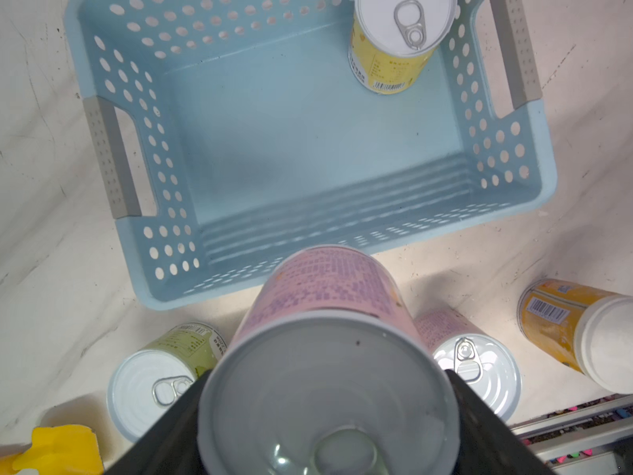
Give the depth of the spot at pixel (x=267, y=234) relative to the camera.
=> 26.8 cm.
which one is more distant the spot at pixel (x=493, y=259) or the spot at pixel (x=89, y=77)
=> The spot at pixel (x=493, y=259).
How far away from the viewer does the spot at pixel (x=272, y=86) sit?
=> 26.1 cm.
